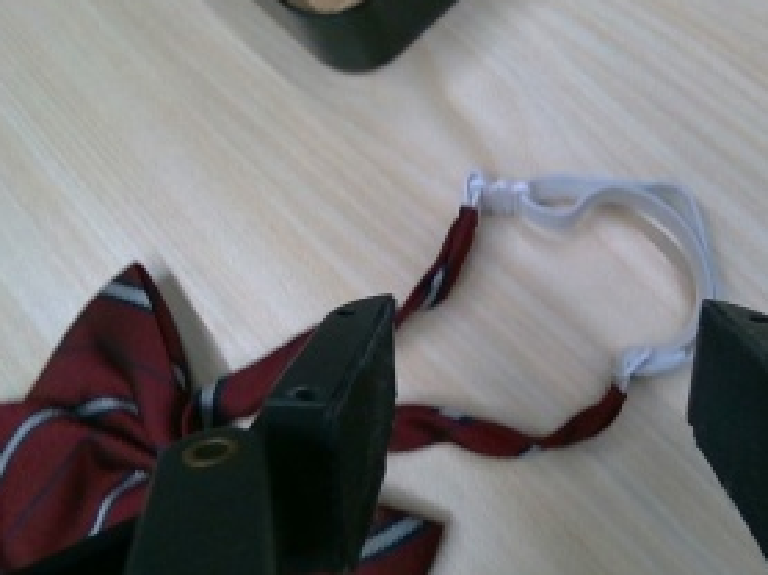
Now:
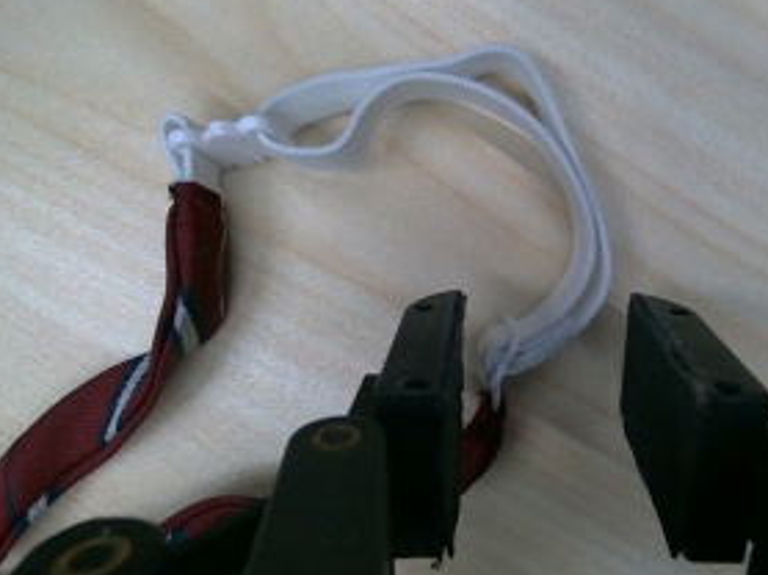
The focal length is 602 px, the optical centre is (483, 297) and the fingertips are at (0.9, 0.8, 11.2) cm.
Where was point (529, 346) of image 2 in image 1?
[653, 360]
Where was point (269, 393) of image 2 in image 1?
[460, 352]
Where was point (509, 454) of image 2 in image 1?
[612, 434]
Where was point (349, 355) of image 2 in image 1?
[521, 342]
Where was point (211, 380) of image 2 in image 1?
[425, 334]
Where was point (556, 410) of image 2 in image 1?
[650, 412]
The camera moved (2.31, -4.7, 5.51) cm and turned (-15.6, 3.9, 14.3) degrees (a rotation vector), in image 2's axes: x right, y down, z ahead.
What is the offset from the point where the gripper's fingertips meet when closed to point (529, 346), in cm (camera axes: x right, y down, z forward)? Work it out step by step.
In image 1: (653, 360)
Lens distortion: small
Corrected for the turn = (653, 360) rotated by (15.6, -3.9, -14.3) degrees = (602, 158)
Disparity in y = 158 - 346 = -188 px
Pixels from centre = 158 - 297 = -139 px
Depth = (focal length * move down - pixels from centre * move ahead) / disparity = (602 * (-4.7) - (-139) * 5.51) / (-188) = (-2829.4 - (-765.89)) / (-188) = -2063.51 / (-188) = 11.0 cm
Right of the camera = (x - centre x) * depth / focal length = (529 - 483) * 11.0 / 602 = 0.8 cm
Down from the camera = (y - centre y) * depth / focal length = (346 - 297) * 11.0 / 602 = 0.9 cm
Offset = (right, down, depth) - fingertips = (0.8, 0.9, 11.0) - (0.9, 0.8, 11.2) = (-0.1, 0.1, -0.2) cm
Between the fingers? yes
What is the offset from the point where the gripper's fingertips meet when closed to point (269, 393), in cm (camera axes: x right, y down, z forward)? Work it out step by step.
In image 1: (460, 352)
Lens distortion: small
Corrected for the turn = (460, 352) rotated by (15.6, -3.9, -14.3) degrees = (412, 198)
Disparity in y = 198 - 393 = -195 px
Pixels from centre = 198 - 297 = -99 px
Depth = (focal length * move down - pixels from centre * move ahead) / disparity = (602 * (-4.7) - (-99) * 5.51) / (-195) = (-2829.4 - (-545.49)) / (-195) = -2283.91 / (-195) = 11.7 cm
Right of the camera = (x - centre x) * depth / focal length = (269 - 483) * 11.7 / 602 = -4.2 cm
Down from the camera = (y - centre y) * depth / focal length = (393 - 297) * 11.7 / 602 = 1.9 cm
Offset = (right, down, depth) - fingertips = (-4.2, 1.9, 11.7) - (0.9, 0.8, 11.2) = (-5.1, 1.1, 0.5) cm
Between the fingers? no
